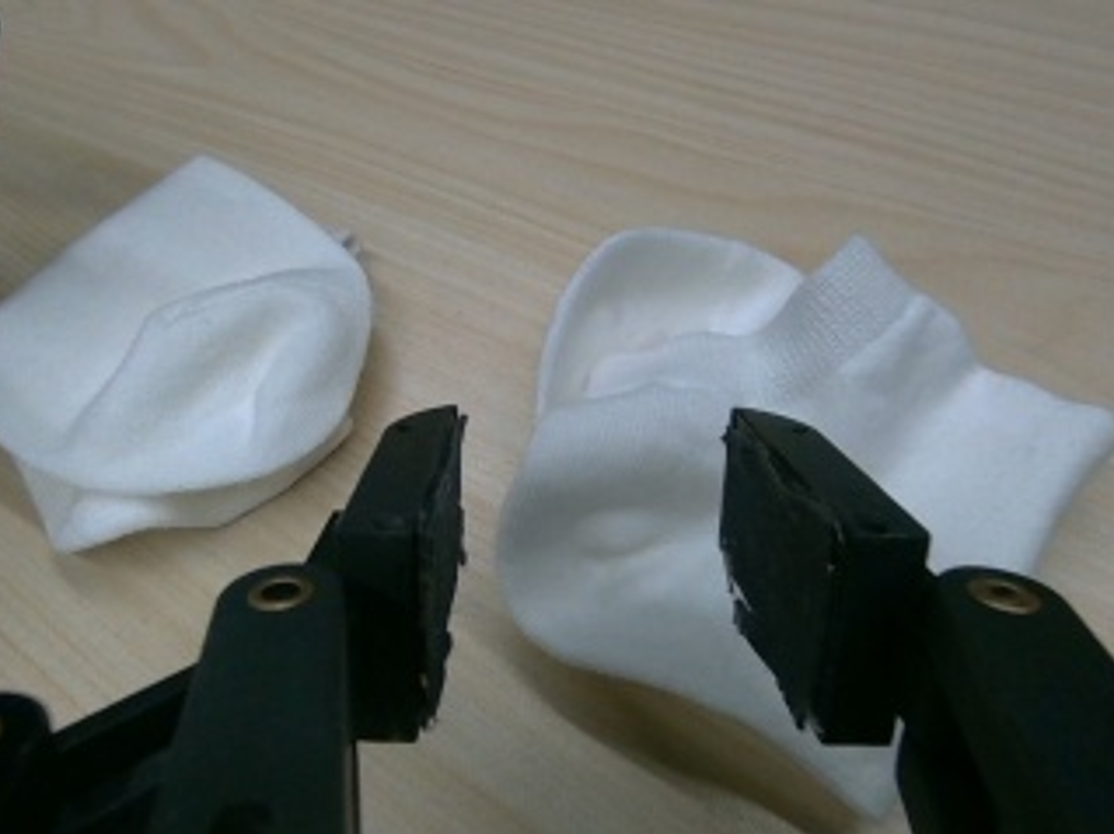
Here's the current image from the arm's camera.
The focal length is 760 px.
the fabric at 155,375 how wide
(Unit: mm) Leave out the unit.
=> 81
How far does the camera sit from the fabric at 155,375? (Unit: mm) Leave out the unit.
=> 155
